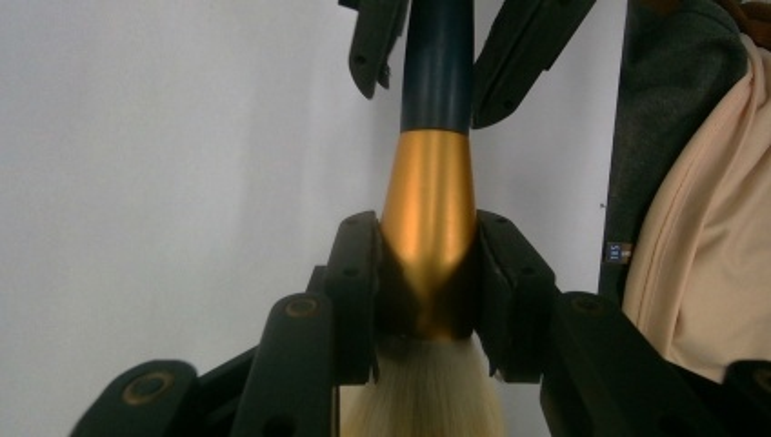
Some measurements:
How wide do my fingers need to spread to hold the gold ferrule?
1.8cm.

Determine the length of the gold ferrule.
4.0cm.

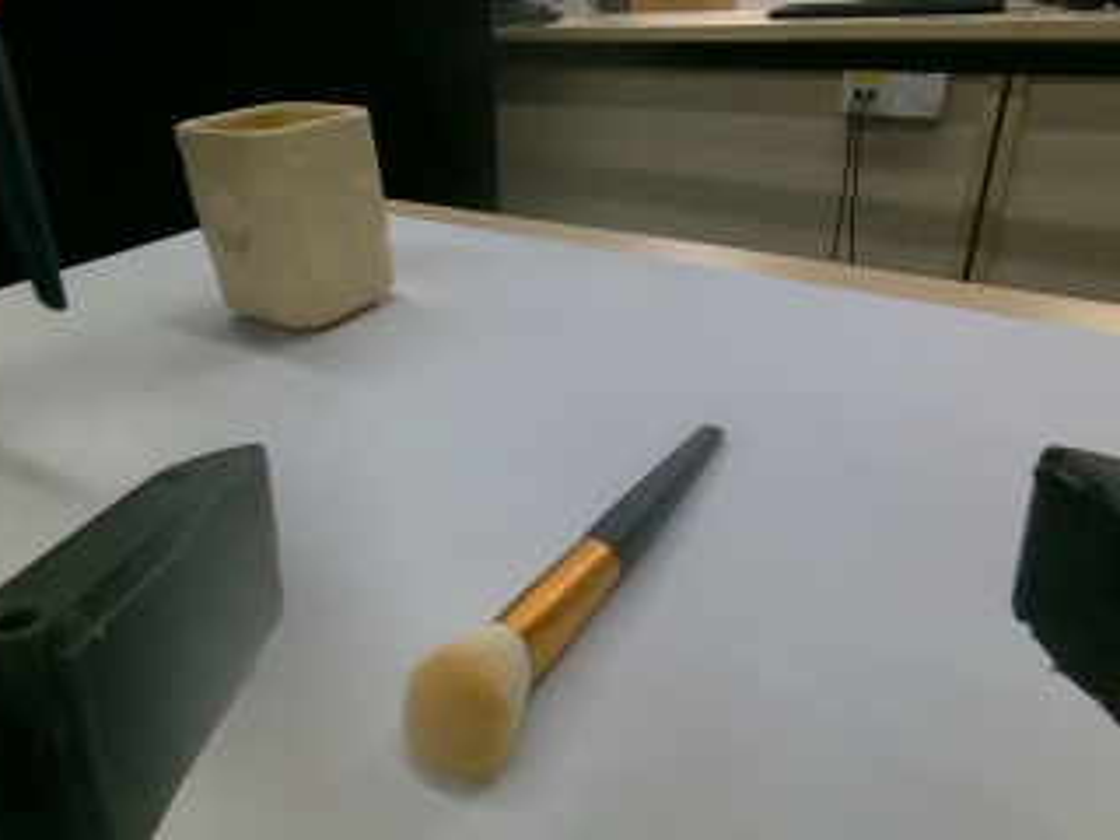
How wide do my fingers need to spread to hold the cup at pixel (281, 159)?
9.7cm.

